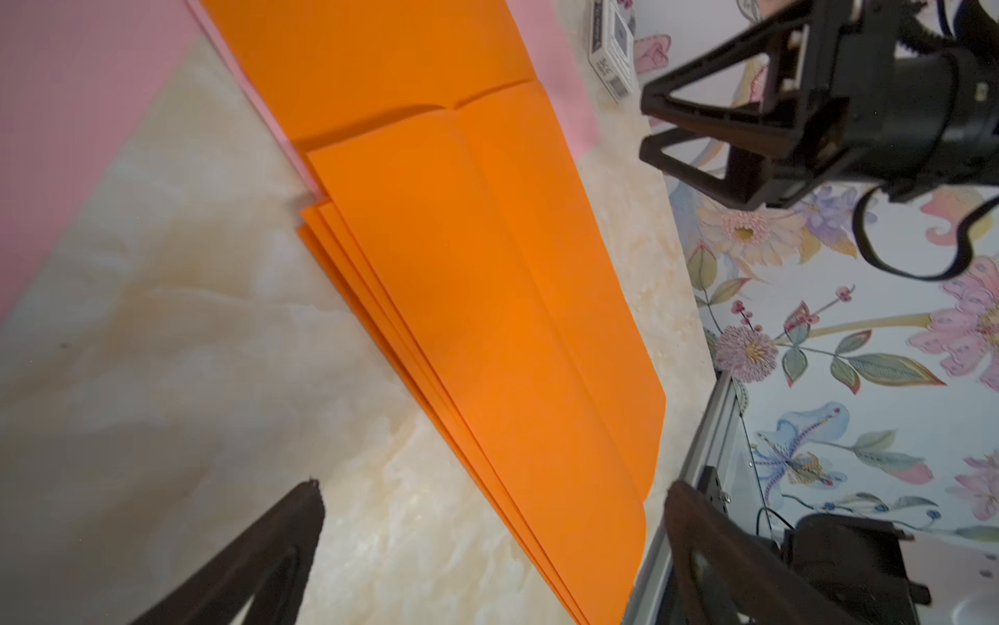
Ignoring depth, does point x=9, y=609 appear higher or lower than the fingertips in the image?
lower
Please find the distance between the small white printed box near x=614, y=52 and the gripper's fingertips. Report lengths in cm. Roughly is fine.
about 42 cm
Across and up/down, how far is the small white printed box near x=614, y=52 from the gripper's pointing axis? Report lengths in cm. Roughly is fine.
right: 12 cm / up: 14 cm
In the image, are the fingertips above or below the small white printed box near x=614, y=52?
below
